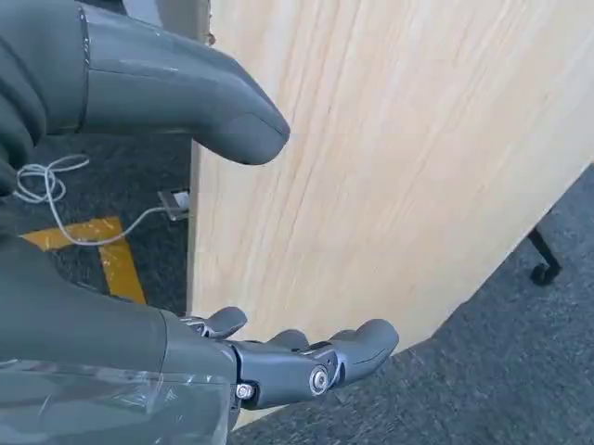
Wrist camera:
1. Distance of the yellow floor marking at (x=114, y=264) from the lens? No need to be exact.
83 cm
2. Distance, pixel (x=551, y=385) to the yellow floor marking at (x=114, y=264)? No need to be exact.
95 cm
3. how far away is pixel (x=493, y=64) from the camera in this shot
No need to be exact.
30 cm
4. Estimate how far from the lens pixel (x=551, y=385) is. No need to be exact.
84 cm
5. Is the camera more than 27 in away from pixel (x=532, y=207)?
Nope
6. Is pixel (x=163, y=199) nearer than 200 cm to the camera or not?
Yep
